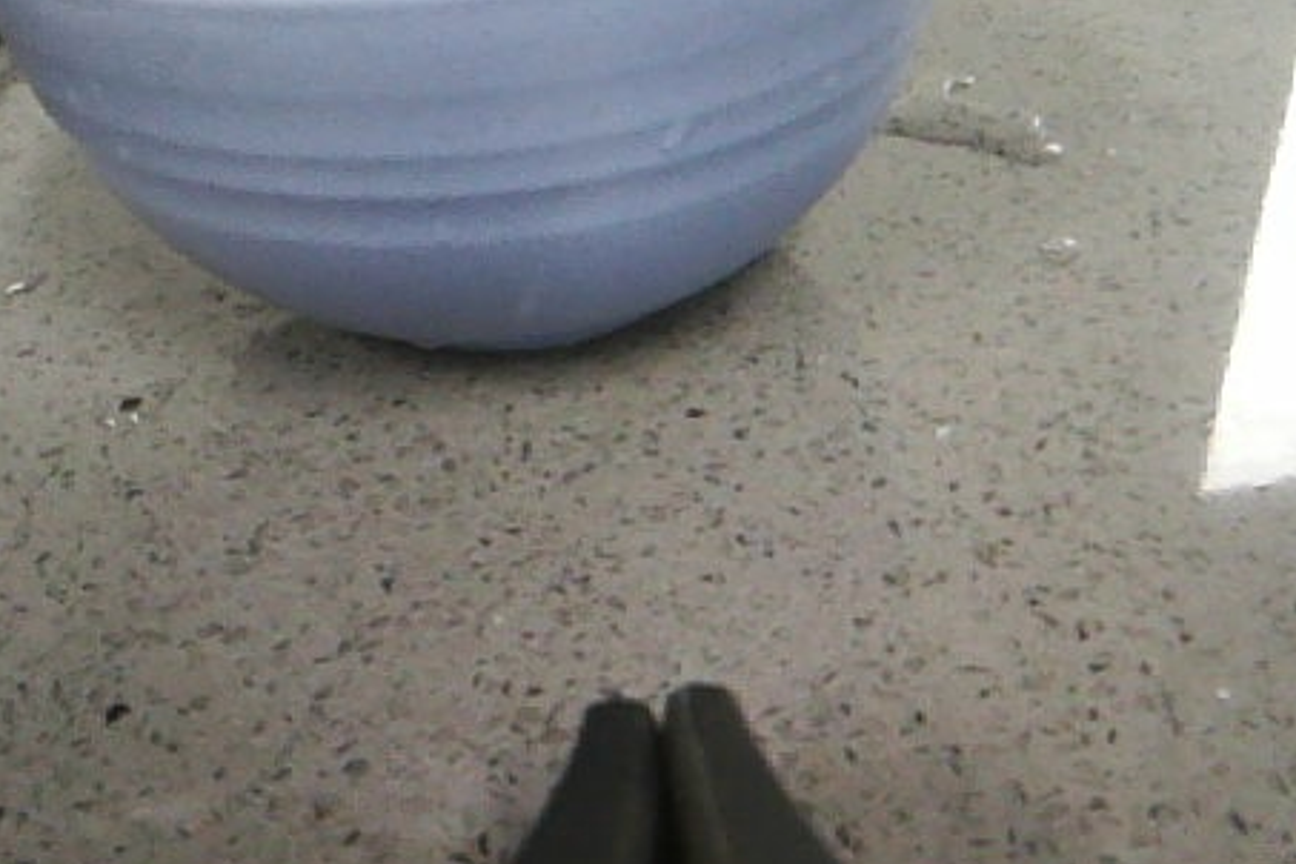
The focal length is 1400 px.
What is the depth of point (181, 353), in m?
0.232
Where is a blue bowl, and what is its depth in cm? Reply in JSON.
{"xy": [459, 18], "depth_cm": 15.2}
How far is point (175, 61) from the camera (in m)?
0.161
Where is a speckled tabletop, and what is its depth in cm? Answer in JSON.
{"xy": [1117, 616], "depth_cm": 17.4}
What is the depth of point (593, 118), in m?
0.165
